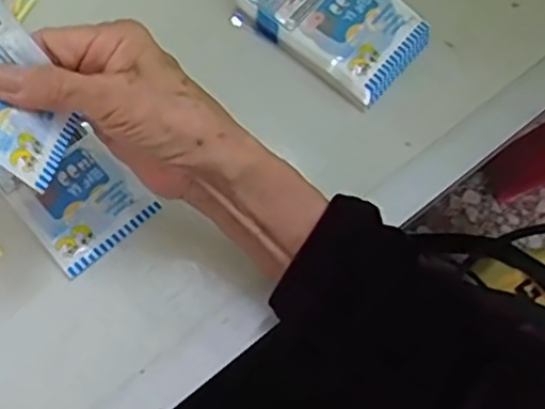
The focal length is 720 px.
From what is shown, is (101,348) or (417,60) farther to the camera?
(417,60)

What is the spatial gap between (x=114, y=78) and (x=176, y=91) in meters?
0.029

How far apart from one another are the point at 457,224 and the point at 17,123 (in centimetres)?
77.4

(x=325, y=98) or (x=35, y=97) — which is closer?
(x=35, y=97)

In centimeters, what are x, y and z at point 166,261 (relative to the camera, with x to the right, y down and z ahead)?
(-5.8, 3.1, 39.1)

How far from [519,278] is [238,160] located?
0.533 meters

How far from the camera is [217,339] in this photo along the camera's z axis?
385 mm

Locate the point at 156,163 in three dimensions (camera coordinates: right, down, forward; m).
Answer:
(-0.055, -0.019, 0.336)

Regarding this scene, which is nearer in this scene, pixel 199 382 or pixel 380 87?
pixel 199 382

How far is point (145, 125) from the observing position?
0.317 metres

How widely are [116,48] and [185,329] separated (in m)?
0.153

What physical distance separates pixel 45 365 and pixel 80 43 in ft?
0.552

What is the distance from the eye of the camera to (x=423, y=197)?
1.454 feet

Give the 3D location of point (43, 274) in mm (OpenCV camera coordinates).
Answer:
(-125, 39, 383)

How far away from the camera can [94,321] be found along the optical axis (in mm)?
381

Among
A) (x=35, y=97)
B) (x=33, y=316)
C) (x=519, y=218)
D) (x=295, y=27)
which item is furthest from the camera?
(x=519, y=218)

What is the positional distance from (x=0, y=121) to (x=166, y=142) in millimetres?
76

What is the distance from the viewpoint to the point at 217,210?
35.4 centimetres

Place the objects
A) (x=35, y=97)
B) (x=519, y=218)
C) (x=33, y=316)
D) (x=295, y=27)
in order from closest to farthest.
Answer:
(x=35, y=97), (x=33, y=316), (x=295, y=27), (x=519, y=218)

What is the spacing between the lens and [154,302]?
388 millimetres

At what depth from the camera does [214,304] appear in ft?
1.278

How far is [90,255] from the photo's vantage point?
38.8 cm

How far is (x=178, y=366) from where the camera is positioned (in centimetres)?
38.0
